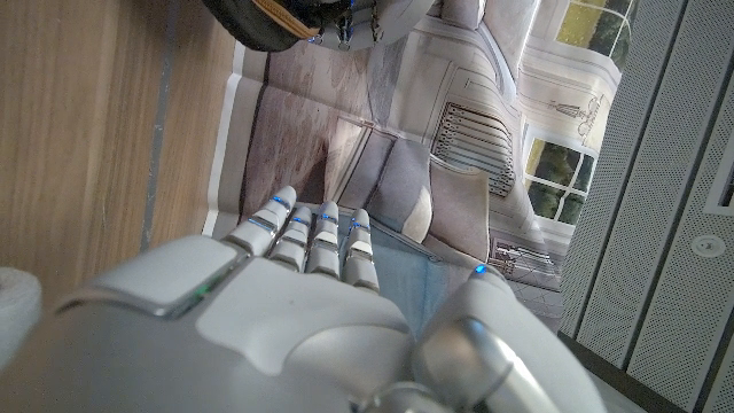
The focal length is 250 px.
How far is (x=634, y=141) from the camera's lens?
1120 mm

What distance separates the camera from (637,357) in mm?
1008

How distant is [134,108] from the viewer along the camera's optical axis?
0.235 meters

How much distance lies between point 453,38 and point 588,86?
0.374 meters

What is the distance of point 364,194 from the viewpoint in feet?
1.642

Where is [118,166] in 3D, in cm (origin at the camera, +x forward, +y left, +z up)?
(23.1, 22.1, 3.8)

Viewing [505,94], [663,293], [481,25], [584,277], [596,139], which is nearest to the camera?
[481,25]

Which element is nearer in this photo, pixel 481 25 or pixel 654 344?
pixel 481 25

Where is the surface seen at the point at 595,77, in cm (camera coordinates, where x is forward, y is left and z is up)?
(57.8, -53.1, 28.4)

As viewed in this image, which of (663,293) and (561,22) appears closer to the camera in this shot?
(561,22)

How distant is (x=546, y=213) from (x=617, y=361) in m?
0.917

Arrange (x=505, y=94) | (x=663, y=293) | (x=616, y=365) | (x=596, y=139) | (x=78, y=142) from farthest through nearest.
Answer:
(x=616, y=365) → (x=663, y=293) → (x=596, y=139) → (x=505, y=94) → (x=78, y=142)

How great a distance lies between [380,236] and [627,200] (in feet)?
4.117

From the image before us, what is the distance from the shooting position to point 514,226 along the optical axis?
579mm

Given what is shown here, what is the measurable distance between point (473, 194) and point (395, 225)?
0.626 feet

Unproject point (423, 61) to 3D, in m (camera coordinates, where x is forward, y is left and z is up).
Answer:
(0.487, -0.118, 0.268)

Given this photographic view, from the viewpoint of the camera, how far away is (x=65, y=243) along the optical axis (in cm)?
19.3

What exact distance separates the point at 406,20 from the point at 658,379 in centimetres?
146.2

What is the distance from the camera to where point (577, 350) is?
47.52 inches

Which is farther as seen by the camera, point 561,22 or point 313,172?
point 561,22

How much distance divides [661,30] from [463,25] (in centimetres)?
128.1

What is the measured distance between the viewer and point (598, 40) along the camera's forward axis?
0.564 metres

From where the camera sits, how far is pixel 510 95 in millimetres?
557
